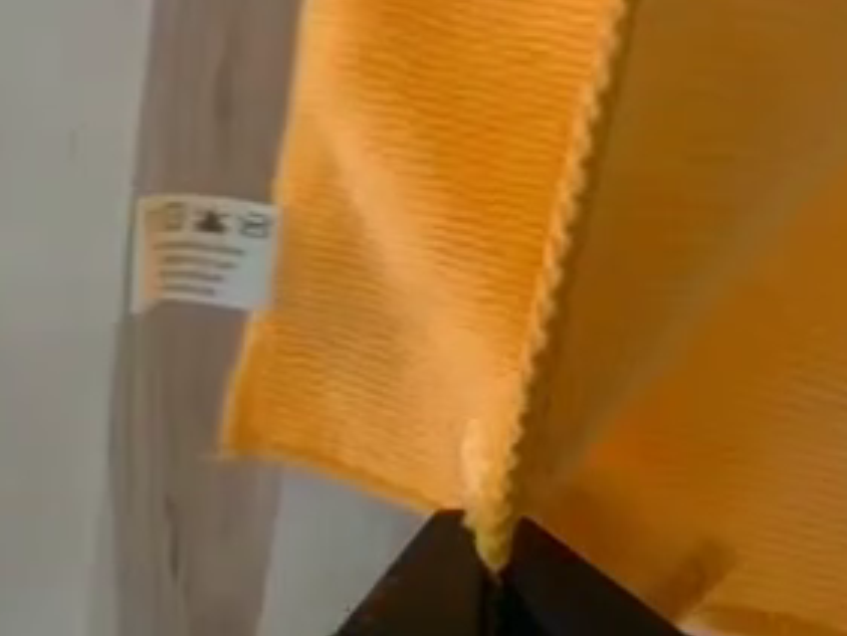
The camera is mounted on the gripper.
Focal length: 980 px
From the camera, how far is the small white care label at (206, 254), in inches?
7.6 inches
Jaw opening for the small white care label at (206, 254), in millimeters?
21 millimeters
